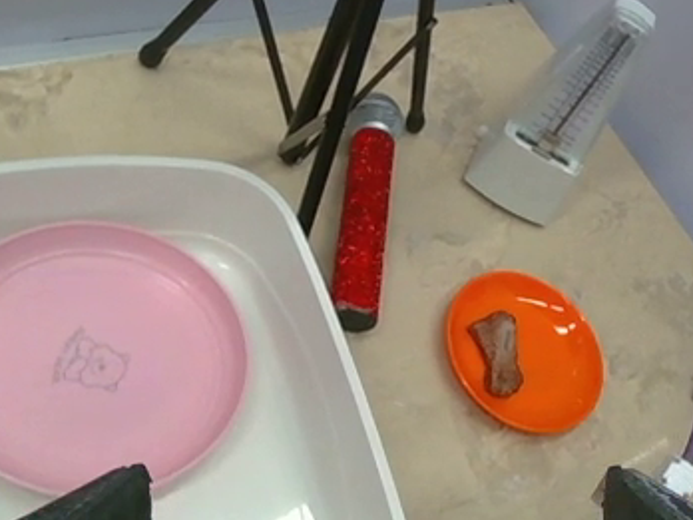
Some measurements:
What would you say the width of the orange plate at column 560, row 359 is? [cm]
15.1 cm

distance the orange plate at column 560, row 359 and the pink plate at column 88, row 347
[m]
0.386 m

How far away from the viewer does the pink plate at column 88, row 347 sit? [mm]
531 mm

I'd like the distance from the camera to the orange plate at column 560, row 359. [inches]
27.1 in

